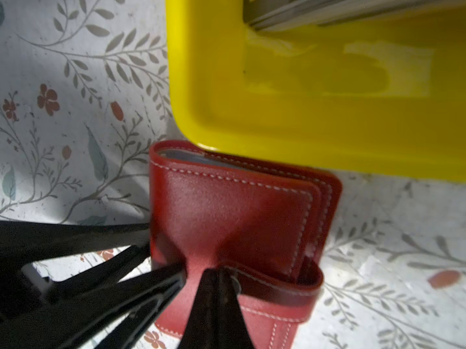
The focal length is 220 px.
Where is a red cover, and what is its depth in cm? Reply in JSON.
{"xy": [244, 217], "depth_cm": 8.4}
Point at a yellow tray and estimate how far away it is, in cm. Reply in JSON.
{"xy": [413, 97], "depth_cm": 7.1}
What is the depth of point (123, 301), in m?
0.08
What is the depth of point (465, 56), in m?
0.06
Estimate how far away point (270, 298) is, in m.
0.09
